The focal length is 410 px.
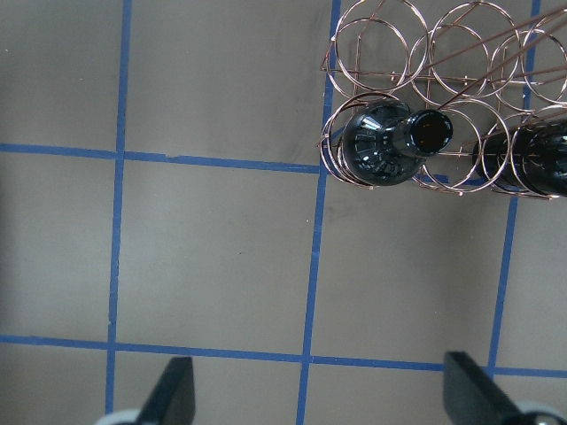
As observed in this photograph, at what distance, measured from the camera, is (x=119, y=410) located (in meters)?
0.525

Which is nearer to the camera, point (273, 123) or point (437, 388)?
point (273, 123)

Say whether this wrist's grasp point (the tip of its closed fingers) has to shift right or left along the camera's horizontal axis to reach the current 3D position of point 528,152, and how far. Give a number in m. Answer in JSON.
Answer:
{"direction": "right", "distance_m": 0.210}

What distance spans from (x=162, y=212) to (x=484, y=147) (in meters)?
0.382

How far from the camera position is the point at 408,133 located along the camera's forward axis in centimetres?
24.4

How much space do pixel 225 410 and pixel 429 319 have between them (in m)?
0.287

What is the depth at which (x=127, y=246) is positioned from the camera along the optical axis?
50.4 centimetres

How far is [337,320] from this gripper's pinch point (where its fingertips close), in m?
0.371

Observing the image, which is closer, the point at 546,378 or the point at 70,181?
the point at 70,181

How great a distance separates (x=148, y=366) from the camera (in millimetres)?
520

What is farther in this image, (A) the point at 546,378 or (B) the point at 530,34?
(A) the point at 546,378

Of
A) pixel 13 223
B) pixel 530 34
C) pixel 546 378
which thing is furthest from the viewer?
pixel 546 378

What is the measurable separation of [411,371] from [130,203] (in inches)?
16.26

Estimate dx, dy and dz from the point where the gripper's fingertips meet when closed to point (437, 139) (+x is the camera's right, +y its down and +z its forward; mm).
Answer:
(77, -102, 84)

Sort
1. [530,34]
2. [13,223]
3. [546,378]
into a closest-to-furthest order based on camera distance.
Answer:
[530,34], [13,223], [546,378]

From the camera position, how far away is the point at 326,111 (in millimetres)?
492

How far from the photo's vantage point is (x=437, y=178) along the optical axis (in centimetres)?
50.4

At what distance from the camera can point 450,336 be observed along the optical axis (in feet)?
1.717

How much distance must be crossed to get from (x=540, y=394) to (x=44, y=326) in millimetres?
645

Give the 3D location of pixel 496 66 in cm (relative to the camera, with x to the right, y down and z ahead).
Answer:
(24.3, -16.7, 47.7)

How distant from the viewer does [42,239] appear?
0.501 m

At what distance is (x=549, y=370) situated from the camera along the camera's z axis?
0.530 metres

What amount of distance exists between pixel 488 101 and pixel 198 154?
356 millimetres

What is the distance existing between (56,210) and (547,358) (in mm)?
649

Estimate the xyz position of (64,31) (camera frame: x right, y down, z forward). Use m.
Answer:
(-0.263, -0.209, 0.477)

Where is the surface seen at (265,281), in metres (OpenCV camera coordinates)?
(-0.029, 0.089, 0.512)

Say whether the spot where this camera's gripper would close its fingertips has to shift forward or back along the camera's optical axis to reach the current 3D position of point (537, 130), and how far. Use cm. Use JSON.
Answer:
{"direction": "forward", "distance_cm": 21.9}
